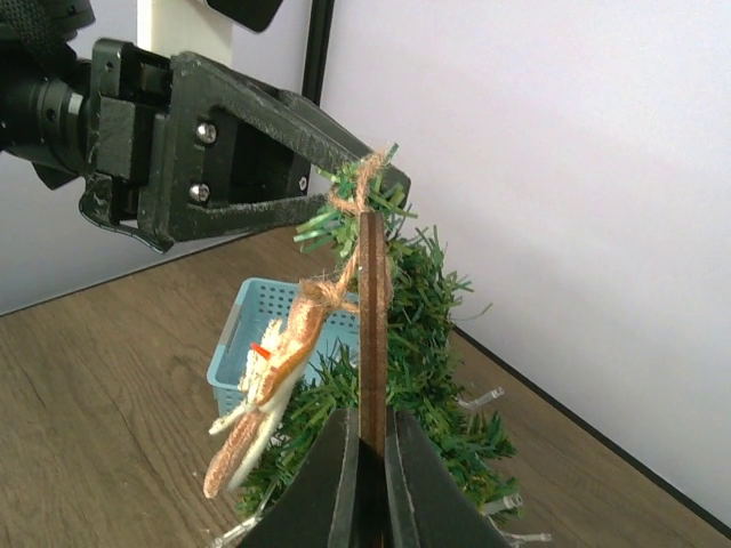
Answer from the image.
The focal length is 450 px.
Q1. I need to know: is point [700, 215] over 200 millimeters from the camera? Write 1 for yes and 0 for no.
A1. 1

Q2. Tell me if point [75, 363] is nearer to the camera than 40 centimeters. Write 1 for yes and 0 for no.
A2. 0

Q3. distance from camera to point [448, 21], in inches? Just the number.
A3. 26.5

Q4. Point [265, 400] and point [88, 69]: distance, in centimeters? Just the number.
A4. 16.4

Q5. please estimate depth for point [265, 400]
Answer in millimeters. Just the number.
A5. 187

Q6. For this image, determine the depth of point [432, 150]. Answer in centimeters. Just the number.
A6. 76.7

